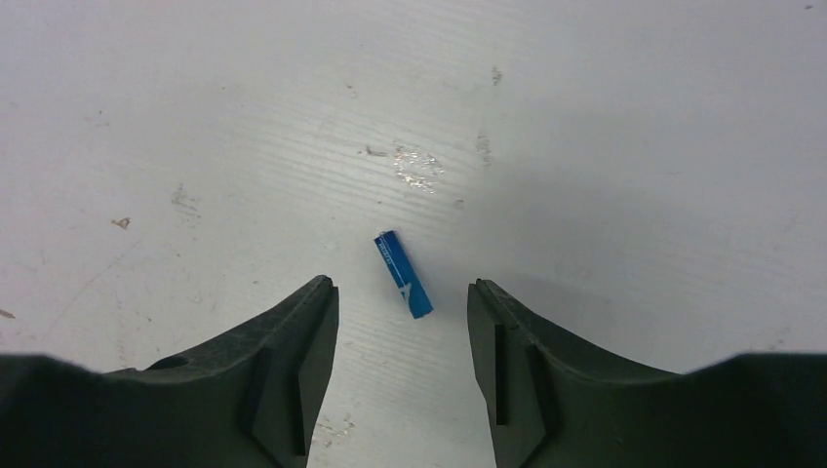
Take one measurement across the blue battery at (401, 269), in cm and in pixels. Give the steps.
True size ≈ 4.4 cm
Edges: (383, 232), (424, 315)
Size in the image = √((424 - 383)² + (315 - 232)²) = 93 px
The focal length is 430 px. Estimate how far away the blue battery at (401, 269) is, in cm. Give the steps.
Distance from the camera = focal length · true size / size in the image = 430 · 4.4 / 93 = 20.3 cm
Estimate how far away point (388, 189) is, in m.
0.20
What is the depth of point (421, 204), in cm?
20.0
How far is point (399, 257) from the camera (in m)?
0.20
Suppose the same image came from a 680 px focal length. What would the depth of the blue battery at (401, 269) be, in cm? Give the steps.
Distance from the camera = focal length · true size / size in the image = 680 · 4.4 / 93 = 32.2 cm
